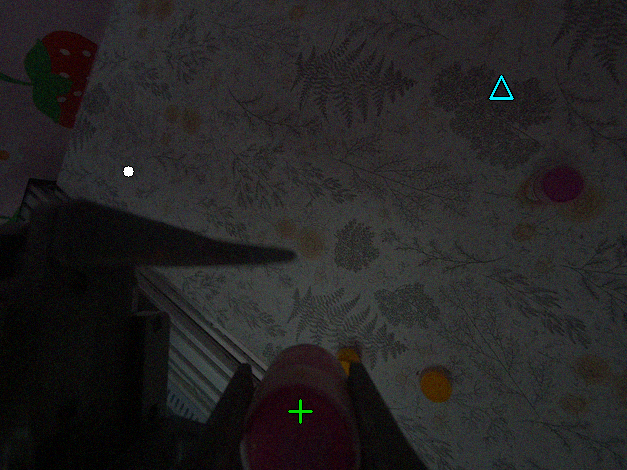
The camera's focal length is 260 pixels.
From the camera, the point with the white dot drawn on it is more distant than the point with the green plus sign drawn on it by 0.374 metres.
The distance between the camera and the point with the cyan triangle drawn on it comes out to 0.299 metres.
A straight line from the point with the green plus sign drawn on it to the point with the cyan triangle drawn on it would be 0.367 metres long.
